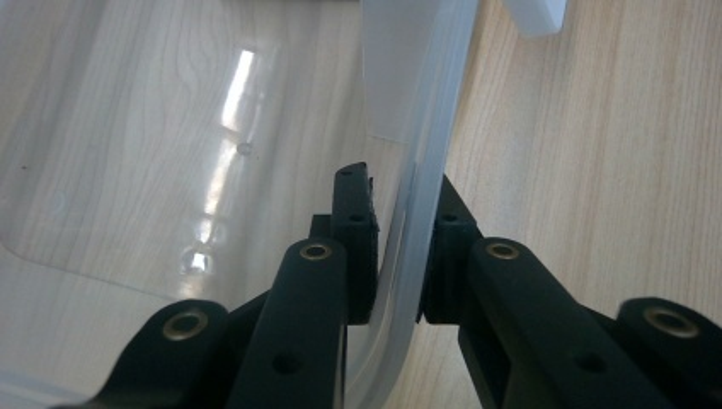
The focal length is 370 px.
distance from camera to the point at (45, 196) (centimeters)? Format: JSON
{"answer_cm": 16.9}
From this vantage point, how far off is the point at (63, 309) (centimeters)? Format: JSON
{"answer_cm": 16.0}
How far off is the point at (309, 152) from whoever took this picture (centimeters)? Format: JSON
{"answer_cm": 16.9}
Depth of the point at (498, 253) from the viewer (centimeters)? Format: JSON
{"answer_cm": 7.7}
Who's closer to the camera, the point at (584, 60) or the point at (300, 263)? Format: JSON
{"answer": "point at (300, 263)"}
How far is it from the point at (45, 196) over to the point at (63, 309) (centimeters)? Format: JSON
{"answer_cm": 5.2}
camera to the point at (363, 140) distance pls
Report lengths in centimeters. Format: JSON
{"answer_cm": 16.9}
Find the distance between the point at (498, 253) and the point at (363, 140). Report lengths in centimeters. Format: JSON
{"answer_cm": 10.4}
